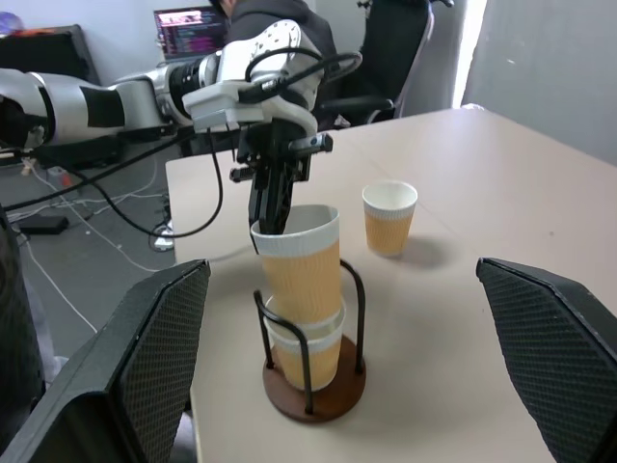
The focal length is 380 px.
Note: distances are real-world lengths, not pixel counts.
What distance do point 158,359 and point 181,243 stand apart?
49.9 centimetres

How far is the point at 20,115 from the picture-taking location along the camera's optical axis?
0.321m

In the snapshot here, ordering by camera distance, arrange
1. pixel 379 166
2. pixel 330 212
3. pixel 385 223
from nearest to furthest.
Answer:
1. pixel 330 212
2. pixel 385 223
3. pixel 379 166

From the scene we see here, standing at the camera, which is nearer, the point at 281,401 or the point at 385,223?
the point at 281,401

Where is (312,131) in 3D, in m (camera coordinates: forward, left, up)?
(0.321, -0.007, 0.085)

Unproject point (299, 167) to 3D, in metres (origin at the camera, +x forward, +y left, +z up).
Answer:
(0.327, 0.004, 0.055)

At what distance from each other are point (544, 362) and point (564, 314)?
0.012 meters

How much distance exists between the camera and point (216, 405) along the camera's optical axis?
352 mm

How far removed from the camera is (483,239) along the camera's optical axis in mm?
523

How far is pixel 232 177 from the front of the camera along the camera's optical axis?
345mm

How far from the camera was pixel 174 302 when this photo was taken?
0.078m

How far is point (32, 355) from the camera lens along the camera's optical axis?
31.8 centimetres

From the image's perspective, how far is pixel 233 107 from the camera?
0.258 meters

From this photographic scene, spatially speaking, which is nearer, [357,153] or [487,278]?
[487,278]

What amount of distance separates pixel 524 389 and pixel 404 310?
35.9 centimetres

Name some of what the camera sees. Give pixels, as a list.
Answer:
- lit screen (186, 18)
- dark office chair (390, 44)

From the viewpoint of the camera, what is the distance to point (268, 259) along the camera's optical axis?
0.917 ft

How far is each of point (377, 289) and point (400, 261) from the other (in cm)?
6.2
